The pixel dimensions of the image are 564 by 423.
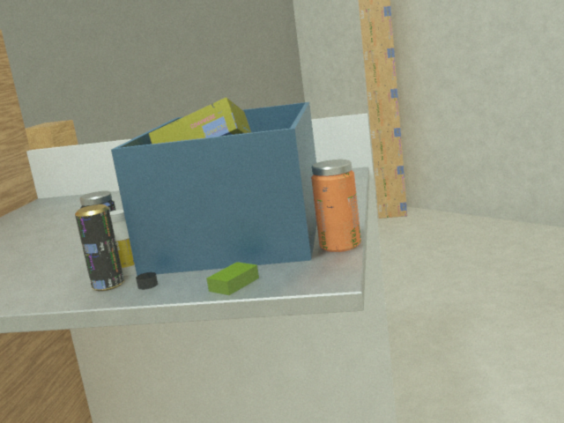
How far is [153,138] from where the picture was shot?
113.5cm

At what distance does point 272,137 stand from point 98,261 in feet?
1.119

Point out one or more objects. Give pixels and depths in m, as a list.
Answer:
- can [100,247]: 0.990 m
- cap [146,280]: 0.990 m
- block [233,278]: 0.927 m
- jar [336,205]: 1.015 m

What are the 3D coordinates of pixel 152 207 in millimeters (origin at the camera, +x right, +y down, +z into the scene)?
(-213, -7, 1024)

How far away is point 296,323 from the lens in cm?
183.5

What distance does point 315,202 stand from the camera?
1037 millimetres

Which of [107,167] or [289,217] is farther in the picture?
[107,167]

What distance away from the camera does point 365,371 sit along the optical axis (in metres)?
1.847

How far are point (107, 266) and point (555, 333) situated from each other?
2.141m

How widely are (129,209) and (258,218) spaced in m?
0.214

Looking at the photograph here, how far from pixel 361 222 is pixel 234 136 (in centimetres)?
34.1

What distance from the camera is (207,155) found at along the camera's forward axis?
3.250ft

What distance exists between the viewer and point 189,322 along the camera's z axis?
1886 mm

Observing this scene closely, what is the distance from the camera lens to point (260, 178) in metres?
0.992

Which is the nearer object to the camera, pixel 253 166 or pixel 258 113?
pixel 253 166

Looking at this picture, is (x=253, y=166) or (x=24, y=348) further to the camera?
(x=24, y=348)

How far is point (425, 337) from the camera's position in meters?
2.672

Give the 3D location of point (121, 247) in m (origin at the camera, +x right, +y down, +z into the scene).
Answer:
(-0.273, 0.061, 1.058)
